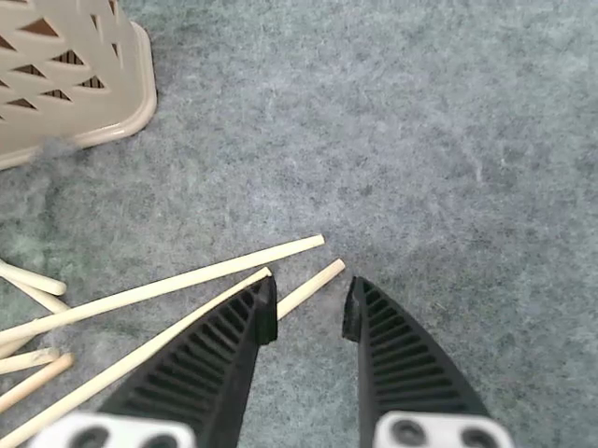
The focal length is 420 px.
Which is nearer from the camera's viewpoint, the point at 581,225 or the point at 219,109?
the point at 581,225

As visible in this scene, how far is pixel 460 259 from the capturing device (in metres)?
0.164

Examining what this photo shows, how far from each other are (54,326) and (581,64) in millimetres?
251

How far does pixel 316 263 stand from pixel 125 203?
9.2cm

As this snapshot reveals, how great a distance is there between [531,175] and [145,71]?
0.181 metres

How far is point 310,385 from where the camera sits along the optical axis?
0.156 metres

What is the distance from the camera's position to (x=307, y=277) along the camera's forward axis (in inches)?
6.66

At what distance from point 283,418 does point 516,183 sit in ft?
0.421

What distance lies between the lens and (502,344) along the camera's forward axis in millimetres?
152

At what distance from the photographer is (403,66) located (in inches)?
7.70

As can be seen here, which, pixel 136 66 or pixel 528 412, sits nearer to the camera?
pixel 528 412

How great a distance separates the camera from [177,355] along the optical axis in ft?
0.305

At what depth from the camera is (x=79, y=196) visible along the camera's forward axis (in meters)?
0.196

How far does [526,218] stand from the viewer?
165 millimetres

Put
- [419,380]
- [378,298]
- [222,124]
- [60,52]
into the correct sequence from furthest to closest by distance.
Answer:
[222,124], [60,52], [378,298], [419,380]

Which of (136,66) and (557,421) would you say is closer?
(557,421)

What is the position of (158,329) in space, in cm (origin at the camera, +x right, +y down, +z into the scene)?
(-6.0, 4.2, 17.0)

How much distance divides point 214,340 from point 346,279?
0.076 meters

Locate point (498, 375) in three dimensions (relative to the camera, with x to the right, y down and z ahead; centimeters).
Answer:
(6.7, 5.3, 14.9)

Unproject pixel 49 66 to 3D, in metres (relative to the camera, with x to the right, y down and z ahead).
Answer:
(-0.098, -0.060, 0.161)

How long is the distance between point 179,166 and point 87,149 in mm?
49

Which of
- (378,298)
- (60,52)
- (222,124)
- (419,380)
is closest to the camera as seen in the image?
(419,380)

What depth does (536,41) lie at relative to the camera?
0.625 feet
